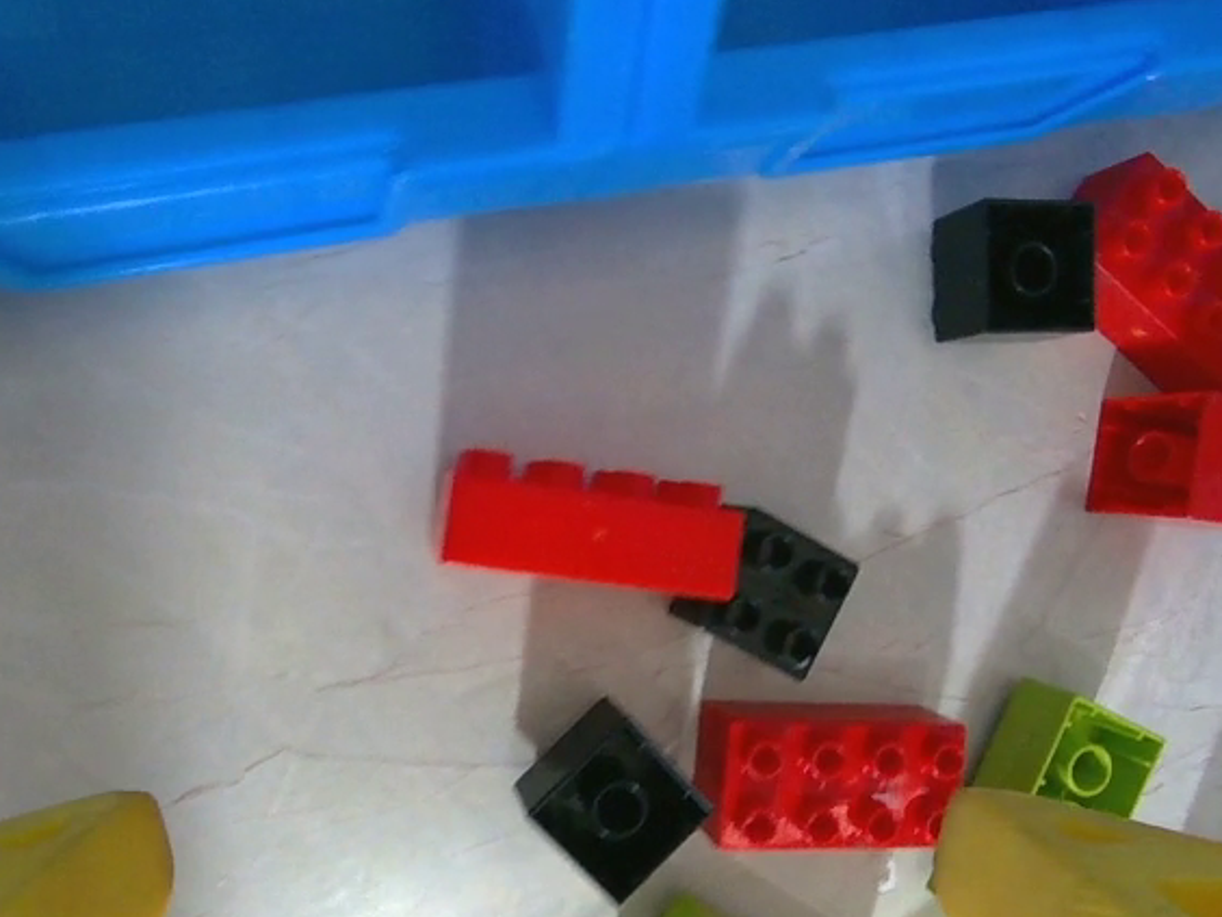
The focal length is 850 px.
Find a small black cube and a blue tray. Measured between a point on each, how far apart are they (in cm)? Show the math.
Small black cube: at (1012, 259), depth ≈ 20.2 cm
Blue tray: at (59, 139), depth ≈ 13.3 cm
Difference in the image plane ≈ 18.9 cm
Depth difference = 20.2 - 13.3 = 6.9 cm
Distance = √(difference in the image plane² + depth difference²) = √(18.9² + 6.9²) = 20.1 cm
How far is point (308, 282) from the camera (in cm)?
19.3
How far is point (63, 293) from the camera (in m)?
0.183
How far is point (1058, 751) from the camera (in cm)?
21.8
